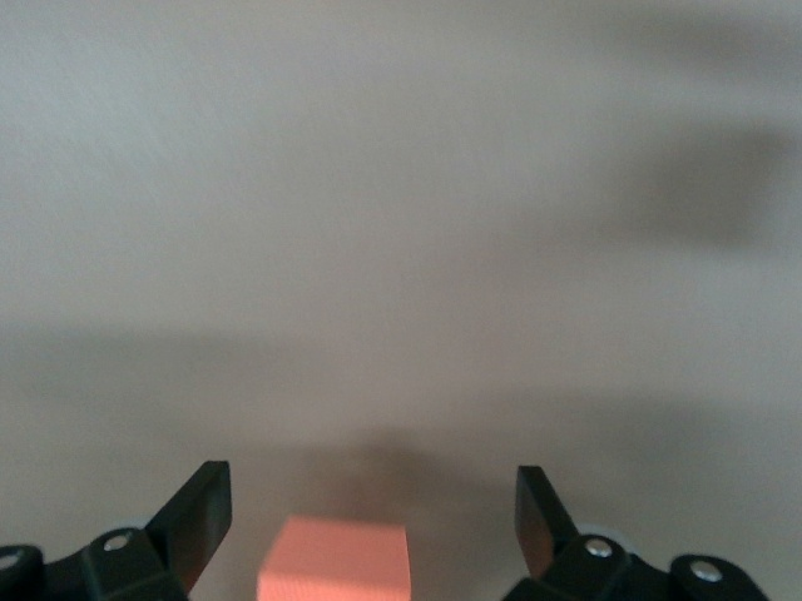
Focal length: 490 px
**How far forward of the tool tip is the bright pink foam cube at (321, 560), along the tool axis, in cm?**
around 4.0 cm

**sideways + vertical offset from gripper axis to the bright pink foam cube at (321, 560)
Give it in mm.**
left by 26 mm, then down by 51 mm

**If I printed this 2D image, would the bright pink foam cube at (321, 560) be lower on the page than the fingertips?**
yes

